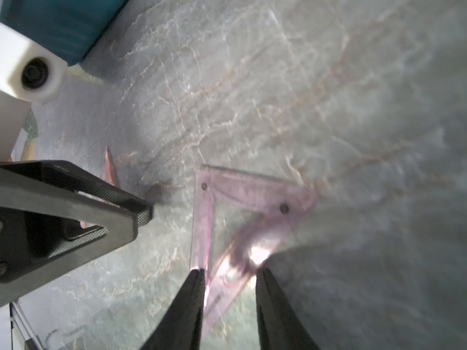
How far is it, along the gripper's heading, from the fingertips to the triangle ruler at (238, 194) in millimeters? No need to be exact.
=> 28 millimetres.
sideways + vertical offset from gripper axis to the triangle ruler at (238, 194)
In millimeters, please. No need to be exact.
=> Right 5 millimetres, up 29 millimetres.
